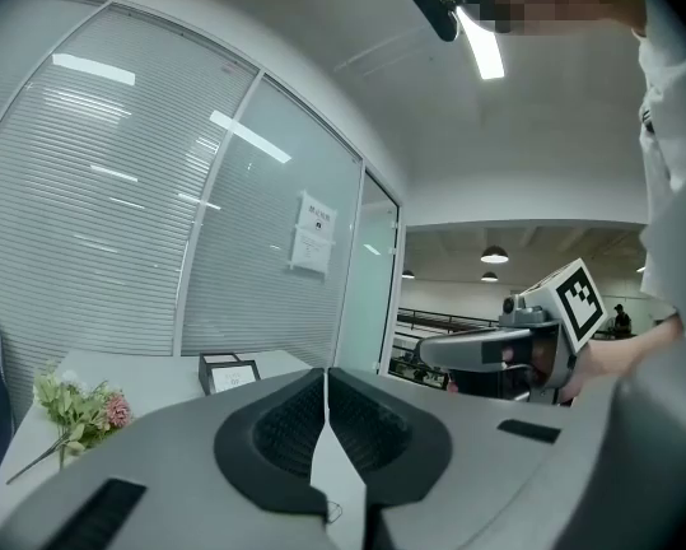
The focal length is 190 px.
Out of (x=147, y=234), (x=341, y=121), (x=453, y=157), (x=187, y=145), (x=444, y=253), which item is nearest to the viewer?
(x=147, y=234)

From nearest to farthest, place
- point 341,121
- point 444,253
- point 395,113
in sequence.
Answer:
point 341,121 < point 395,113 < point 444,253

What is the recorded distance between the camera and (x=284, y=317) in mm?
1082

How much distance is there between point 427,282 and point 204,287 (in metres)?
4.792

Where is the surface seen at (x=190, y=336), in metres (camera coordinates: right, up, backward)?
(-0.662, -0.274, -0.666)

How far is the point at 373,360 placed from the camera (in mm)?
2129

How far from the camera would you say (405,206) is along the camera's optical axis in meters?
2.531

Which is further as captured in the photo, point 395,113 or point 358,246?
point 395,113

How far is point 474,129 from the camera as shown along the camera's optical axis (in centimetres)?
177.9

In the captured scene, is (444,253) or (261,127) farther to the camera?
(444,253)

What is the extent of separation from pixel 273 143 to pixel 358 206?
879 mm

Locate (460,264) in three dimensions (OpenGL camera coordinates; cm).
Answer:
(273.7, 25.2, -416.8)

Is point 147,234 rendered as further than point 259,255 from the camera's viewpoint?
No

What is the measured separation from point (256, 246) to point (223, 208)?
9.89 inches

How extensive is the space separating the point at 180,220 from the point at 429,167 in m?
2.978

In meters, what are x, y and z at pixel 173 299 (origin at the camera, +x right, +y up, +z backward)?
(-0.692, -0.103, -0.613)

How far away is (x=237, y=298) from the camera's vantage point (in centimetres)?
85.0

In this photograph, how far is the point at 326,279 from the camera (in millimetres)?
1355

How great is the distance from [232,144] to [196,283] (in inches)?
27.94

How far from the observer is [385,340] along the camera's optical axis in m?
2.260

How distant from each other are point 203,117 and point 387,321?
244.9 cm

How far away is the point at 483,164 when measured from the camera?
1.989 meters

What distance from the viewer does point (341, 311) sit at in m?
1.505
